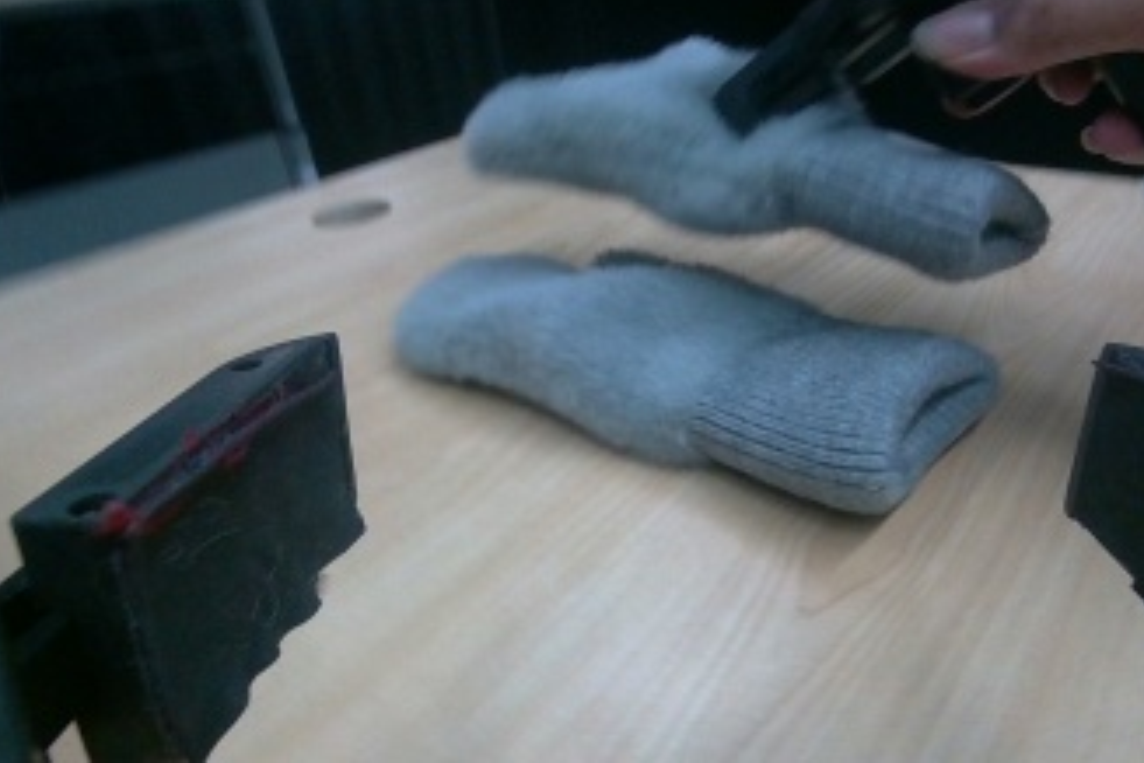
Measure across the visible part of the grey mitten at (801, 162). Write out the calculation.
Physical size ≈ 20.5 cm
Endpoints: (507, 81), (1047, 230)
Apparent size = √((1047 - 507)² + (230 - 81)²) = 560 px
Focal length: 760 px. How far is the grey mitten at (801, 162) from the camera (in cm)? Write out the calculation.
Depth = focal length · physical size / apparent size = 760 · 20.5 / 560 = 27.8 cm
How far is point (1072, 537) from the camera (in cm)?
20.0
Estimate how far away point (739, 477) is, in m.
0.234
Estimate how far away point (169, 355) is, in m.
0.339
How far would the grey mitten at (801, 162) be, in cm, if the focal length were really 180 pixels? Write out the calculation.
Depth = focal length · physical size / apparent size = 180 · 20.5 / 560 = 6.6 cm
